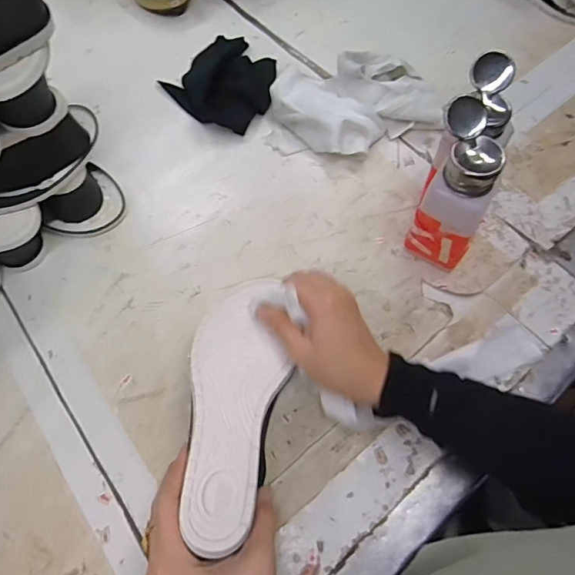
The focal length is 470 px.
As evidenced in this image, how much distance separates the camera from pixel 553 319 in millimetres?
440

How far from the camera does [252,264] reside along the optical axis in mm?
473

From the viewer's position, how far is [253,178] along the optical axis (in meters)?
0.510

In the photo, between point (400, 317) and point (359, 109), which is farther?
point (359, 109)

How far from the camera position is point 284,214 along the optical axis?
492mm

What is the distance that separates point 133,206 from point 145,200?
0.015 metres

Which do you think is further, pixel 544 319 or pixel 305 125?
pixel 305 125

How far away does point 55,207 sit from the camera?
48.4cm

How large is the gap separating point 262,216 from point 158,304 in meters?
0.138

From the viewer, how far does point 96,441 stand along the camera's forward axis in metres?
0.408

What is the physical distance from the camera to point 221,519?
31.4 cm

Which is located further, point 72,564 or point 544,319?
point 544,319

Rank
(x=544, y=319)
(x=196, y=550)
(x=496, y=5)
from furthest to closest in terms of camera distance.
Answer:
(x=496, y=5), (x=544, y=319), (x=196, y=550)

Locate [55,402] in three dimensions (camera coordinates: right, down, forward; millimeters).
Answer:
(-204, 100, 422)

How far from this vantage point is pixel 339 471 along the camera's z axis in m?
0.395

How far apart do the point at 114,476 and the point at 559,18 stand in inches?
29.40

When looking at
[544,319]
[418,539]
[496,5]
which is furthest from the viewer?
[496,5]

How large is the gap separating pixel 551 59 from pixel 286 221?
1.312 ft

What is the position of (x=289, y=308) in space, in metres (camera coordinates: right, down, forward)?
(0.002, 0.016, 0.382)

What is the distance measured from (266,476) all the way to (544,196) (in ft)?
1.295

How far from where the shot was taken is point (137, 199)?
0.507 m

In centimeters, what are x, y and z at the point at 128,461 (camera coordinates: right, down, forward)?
(-13.2, 14.2, 40.2)

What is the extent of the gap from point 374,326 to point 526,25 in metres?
0.474
